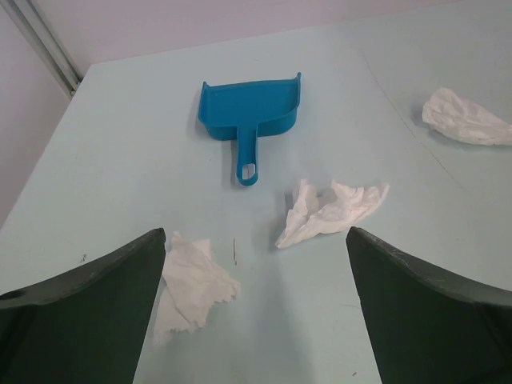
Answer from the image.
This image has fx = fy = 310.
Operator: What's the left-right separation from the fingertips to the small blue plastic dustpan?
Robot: 1.4 cm left to line up with the small blue plastic dustpan.
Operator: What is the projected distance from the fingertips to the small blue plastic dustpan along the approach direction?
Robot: About 23.2 cm along the axis.
